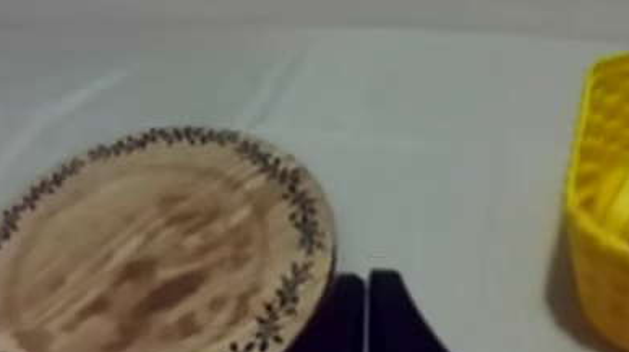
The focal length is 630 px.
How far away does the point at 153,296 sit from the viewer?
429 millimetres

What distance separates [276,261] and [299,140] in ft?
0.48

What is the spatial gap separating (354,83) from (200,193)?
197 mm

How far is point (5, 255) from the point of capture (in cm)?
47.4

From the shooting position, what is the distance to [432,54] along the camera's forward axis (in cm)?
63.5

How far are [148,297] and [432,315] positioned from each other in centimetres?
19.6

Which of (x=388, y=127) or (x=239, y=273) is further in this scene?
(x=388, y=127)

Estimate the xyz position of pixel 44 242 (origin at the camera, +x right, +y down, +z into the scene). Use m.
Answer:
(-0.223, 0.055, 0.484)

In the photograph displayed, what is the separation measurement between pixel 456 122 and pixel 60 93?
435mm

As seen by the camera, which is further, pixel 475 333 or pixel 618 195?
pixel 618 195

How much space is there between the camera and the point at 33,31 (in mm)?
813

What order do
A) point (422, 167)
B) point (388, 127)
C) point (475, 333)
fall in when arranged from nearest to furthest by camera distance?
point (475, 333)
point (422, 167)
point (388, 127)

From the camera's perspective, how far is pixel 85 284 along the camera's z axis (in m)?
0.45

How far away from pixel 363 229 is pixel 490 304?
11.1 centimetres

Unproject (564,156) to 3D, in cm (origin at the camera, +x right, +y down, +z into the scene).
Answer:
(20.5, -1.5, 48.9)

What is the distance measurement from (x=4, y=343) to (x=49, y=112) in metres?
0.31

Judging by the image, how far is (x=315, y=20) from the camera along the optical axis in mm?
712

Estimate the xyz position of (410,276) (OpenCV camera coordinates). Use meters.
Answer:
(0.064, 0.068, 0.419)

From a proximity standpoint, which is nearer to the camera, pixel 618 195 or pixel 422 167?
pixel 618 195

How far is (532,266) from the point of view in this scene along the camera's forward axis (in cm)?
40.8

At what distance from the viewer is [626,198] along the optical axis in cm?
42.9

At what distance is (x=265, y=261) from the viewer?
43.6cm

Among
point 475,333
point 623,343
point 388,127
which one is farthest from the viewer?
point 388,127
